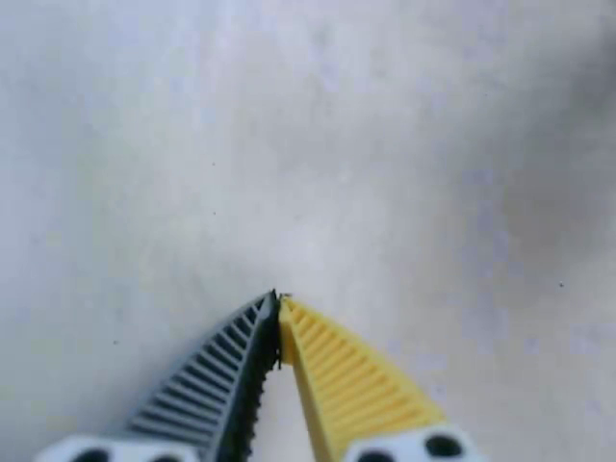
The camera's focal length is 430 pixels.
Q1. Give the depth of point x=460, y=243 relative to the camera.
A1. About 0.148 metres

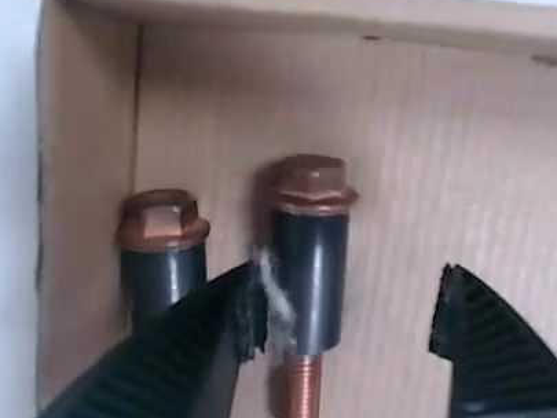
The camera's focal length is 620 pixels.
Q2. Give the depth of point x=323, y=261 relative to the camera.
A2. About 0.141 metres

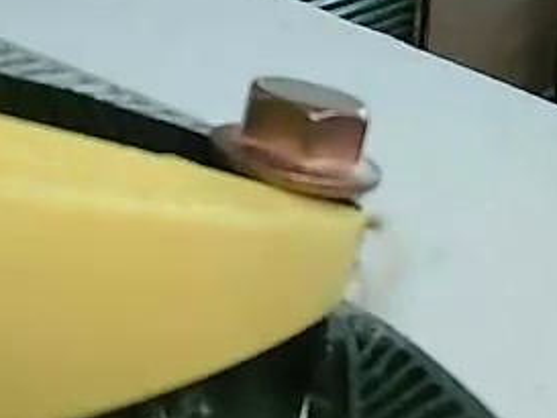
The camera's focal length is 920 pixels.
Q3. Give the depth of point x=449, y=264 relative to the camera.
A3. About 0.367 metres

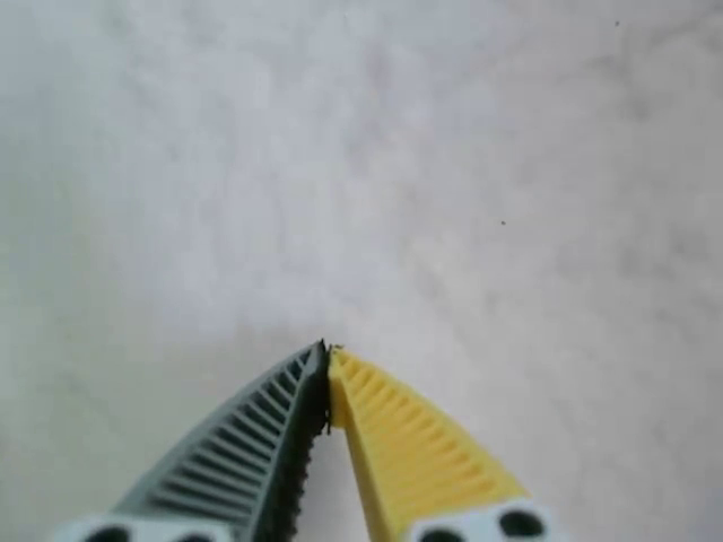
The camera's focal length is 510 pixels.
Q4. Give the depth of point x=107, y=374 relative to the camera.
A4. About 0.138 metres

